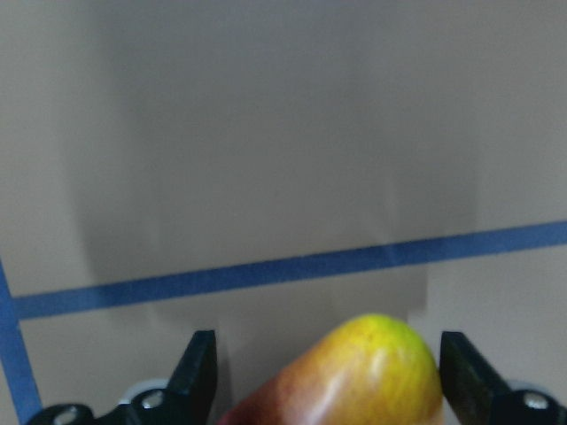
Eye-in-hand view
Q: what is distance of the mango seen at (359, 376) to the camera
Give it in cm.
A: 12.8
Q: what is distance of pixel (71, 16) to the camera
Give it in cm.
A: 14.2
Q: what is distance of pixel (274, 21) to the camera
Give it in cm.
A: 14.7
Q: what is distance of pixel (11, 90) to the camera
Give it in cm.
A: 14.6
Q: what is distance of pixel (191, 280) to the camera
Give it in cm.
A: 16.8
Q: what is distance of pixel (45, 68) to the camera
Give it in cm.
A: 14.5
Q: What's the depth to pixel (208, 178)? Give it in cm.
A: 15.9
